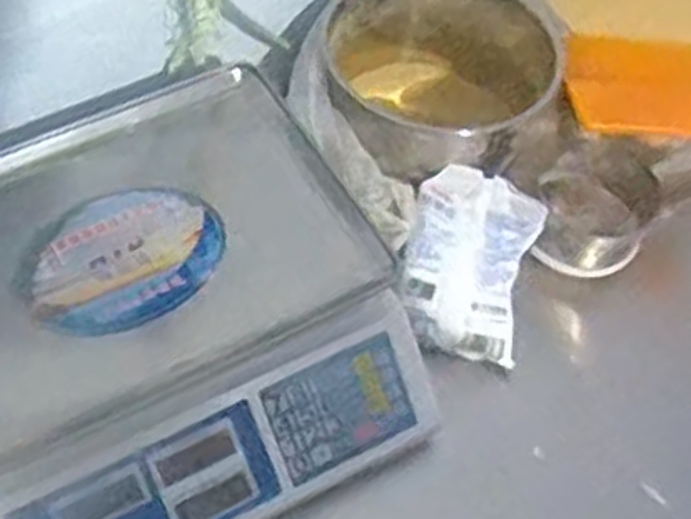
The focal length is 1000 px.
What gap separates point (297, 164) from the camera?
2.528 feet

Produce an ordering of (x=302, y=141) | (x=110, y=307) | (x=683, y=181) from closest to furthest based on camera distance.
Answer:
(x=110, y=307) < (x=302, y=141) < (x=683, y=181)

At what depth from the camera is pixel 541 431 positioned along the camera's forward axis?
2.629 ft

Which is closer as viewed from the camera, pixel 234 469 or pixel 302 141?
pixel 234 469

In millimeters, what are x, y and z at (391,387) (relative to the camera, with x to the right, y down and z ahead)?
(33, 94, 734)

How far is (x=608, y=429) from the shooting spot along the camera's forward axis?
2.648ft

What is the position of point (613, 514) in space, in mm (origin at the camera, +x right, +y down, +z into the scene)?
(205, 196, 776)

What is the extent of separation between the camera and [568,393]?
2.729 feet

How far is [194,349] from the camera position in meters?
0.691

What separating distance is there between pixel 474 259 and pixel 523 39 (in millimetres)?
242

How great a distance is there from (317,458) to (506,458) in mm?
164

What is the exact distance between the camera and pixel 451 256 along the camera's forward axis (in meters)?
0.804

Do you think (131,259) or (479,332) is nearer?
(131,259)

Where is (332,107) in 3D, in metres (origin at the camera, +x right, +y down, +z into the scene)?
(-0.011, -0.123, 0.825)

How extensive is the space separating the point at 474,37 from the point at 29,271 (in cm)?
47.1

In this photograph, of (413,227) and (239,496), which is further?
(413,227)

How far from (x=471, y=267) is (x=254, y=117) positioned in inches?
8.26

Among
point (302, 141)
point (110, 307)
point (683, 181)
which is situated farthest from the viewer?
point (683, 181)

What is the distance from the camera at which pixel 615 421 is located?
81.1 cm

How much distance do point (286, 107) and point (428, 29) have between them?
203mm

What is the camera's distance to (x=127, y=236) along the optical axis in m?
0.719

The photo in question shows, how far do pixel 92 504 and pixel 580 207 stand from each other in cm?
50.5

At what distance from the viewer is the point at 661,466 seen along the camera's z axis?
0.798 meters
